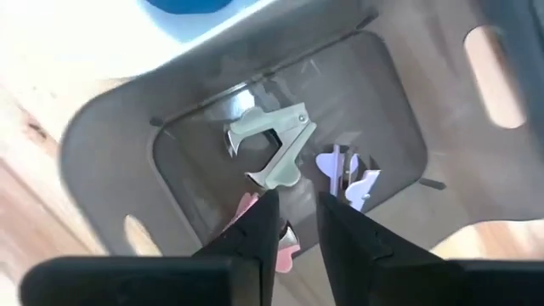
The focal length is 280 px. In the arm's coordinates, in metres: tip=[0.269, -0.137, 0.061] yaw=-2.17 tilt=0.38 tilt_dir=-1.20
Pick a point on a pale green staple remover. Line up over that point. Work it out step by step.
Pale green staple remover: at (290, 152)
Where the gripper would land: (271, 183)
Error right in the picture ~ 0.011 m
Error up in the picture ~ 0.017 m
Picture right, in the arm's axes = (cos(yaw), sin(yaw)) = (cos(-2.17), sin(-2.17)) = (-0.564, -0.826)
Picture up, in the arm's axes = (-sin(yaw), cos(yaw)) = (0.826, -0.564)
Move = error right * picture right + error up * picture up = 0.011 * (-0.564, -0.826) + 0.017 * (0.826, -0.564) = (0.008, -0.019) m
Target = tip + move = (0.269, -0.137) + (0.008, -0.019) = (0.277, -0.156) m
Distance to move = sqrt(0.008**2 + (-0.019)**2) = 0.021 m
Lined up already (within 0.02 m)? 0.021 >= 0.02, so no
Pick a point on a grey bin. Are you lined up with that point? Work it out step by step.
Grey bin: at (399, 94)
Where the gripper would land: (271, 183)
Error right in the picture ~ 0.098 m
Error up in the picture ~ 0.057 m
Picture right, in the arm's axes = (cos(yaw), sin(yaw)) = (cos(-2.17), sin(-2.17)) = (-0.564, -0.826)
Picture up, in the arm's axes = (-sin(yaw), cos(yaw)) = (0.826, -0.564)
Move = error right * picture right + error up * picture up = 0.098 * (-0.564, -0.826) + 0.057 * (0.826, -0.564) = (-0.008, -0.113) m
Target = tip + move = (0.269, -0.137) + (-0.008, -0.113) = (0.261, -0.250) m
Distance to move = sqrt((-0.008)**2 + (-0.113)**2) = 0.113 m
Lined up (within 0.02 m)? 0.113 >= 0.02, so no
